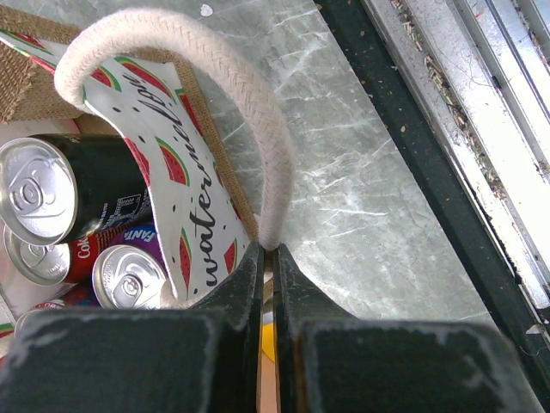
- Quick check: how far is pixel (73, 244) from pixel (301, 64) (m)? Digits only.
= 0.202
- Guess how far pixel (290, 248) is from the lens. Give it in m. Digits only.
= 0.290
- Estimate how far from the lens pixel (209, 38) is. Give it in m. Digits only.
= 0.090
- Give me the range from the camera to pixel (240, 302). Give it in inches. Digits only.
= 3.6
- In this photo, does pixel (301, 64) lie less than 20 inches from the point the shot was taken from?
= yep
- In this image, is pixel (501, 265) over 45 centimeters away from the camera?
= nope
